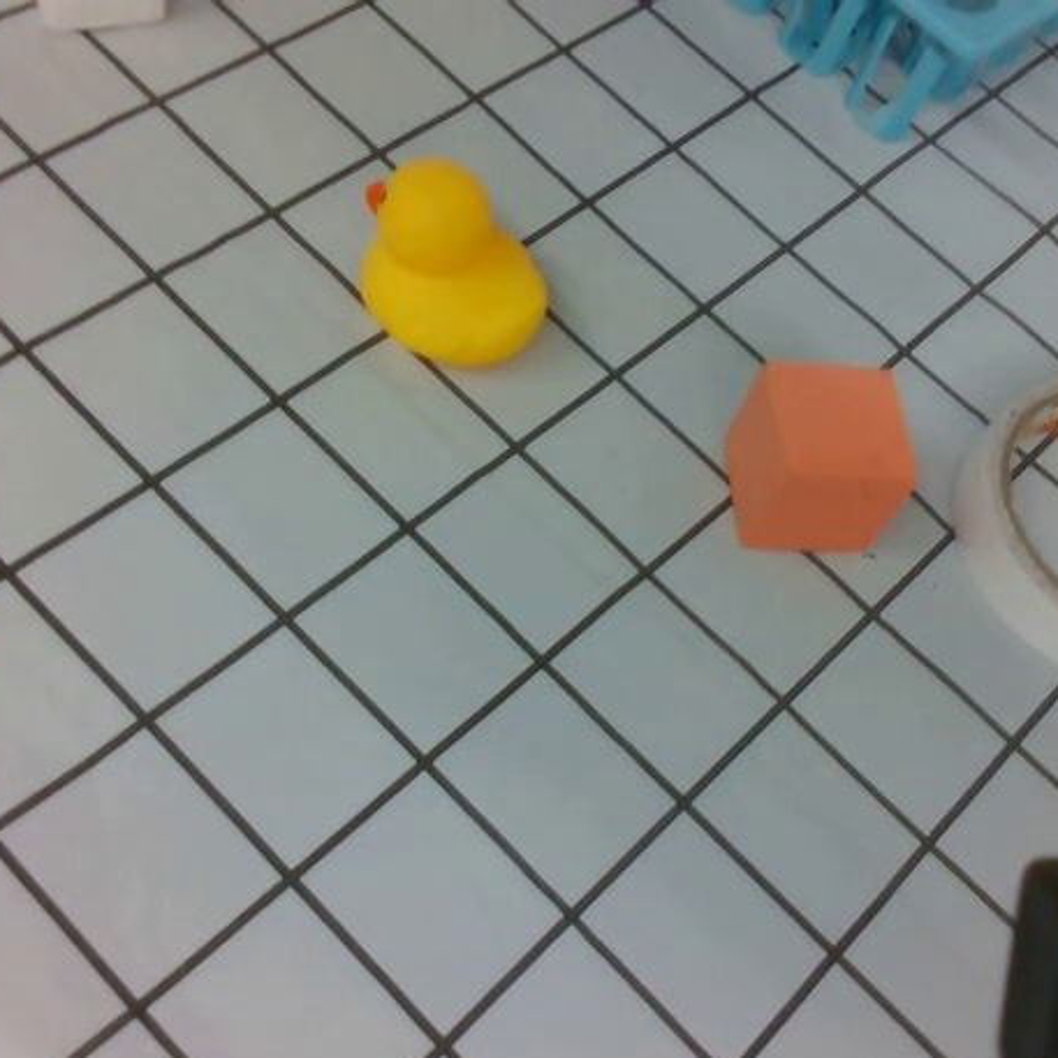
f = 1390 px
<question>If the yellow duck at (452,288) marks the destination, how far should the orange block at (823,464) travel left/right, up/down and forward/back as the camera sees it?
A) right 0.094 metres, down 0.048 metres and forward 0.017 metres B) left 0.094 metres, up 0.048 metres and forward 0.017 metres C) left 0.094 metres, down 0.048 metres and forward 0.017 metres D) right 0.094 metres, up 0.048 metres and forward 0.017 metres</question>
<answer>B</answer>
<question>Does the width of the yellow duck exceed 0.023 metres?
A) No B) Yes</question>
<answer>B</answer>
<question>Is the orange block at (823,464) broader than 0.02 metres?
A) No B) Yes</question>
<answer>B</answer>
